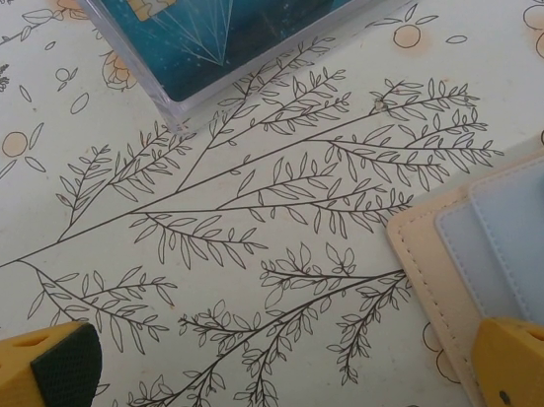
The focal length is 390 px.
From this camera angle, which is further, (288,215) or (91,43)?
(91,43)

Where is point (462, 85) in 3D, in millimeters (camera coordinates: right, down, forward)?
(56, -35, 113)

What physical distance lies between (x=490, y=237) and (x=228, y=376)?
0.260ft

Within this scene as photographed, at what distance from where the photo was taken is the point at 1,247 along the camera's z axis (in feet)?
0.405

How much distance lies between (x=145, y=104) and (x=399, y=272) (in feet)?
0.308

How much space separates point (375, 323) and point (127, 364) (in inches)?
2.74

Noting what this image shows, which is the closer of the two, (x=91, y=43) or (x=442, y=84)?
(x=442, y=84)

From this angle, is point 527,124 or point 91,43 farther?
point 91,43

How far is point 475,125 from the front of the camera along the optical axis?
0.110 meters

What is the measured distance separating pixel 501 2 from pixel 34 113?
0.156m

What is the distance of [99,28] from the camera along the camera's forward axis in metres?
0.094

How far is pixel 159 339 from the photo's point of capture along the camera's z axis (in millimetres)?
110

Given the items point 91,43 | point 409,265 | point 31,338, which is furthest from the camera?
point 91,43

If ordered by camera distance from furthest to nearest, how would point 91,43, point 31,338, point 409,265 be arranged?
point 91,43
point 409,265
point 31,338

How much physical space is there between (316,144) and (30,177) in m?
0.094

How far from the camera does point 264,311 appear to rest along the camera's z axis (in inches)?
4.23

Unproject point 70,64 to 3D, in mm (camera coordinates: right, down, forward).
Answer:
(-70, -49, 134)

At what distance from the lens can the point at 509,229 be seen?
102 millimetres

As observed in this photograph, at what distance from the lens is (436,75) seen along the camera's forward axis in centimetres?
11.4

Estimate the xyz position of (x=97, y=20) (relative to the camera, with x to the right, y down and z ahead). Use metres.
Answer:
(-0.042, -0.044, 0.092)

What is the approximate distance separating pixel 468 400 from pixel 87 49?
0.517 feet

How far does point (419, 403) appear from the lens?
0.097m

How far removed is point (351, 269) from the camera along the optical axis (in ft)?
0.349
